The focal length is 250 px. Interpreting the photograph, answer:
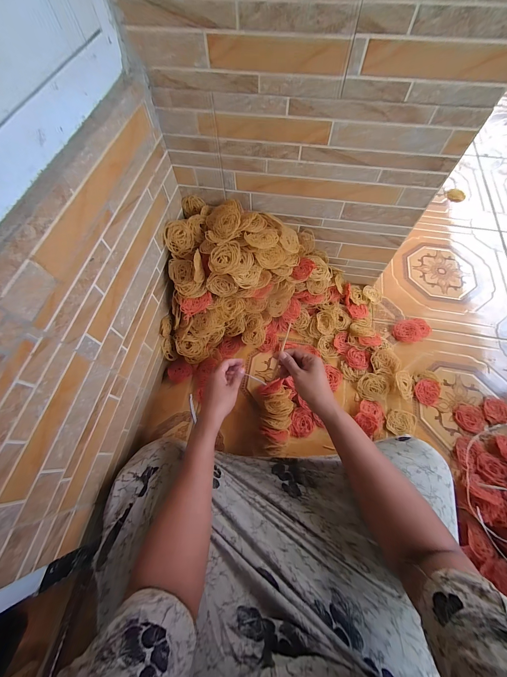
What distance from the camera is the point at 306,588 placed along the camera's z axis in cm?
34.2

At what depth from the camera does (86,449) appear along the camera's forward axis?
0.378 metres

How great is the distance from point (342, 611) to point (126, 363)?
48.1cm

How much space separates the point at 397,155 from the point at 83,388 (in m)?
0.610

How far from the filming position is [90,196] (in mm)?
308

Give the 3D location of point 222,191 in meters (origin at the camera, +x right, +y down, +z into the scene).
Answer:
(-0.066, -0.311, 0.529)

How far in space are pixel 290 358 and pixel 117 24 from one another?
535 mm

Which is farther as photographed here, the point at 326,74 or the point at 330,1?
the point at 326,74

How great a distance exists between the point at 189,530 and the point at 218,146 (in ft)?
2.029

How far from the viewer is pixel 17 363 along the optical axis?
0.253 metres

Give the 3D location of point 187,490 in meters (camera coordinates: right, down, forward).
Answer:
(-0.095, 0.219, 0.359)

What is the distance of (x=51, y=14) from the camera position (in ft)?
0.830

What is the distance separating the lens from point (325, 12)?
296 mm

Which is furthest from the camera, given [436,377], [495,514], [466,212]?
[466,212]

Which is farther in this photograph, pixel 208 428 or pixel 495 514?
pixel 495 514

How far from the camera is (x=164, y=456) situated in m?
0.434

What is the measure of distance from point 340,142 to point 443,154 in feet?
0.539

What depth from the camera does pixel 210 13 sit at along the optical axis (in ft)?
1.026

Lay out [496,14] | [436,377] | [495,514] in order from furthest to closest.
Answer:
[436,377], [495,514], [496,14]

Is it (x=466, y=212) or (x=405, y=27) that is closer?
(x=405, y=27)

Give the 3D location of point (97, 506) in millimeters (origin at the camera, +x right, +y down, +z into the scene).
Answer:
(-270, 290, 430)

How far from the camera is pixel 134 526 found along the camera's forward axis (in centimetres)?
36.6

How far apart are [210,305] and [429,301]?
605mm
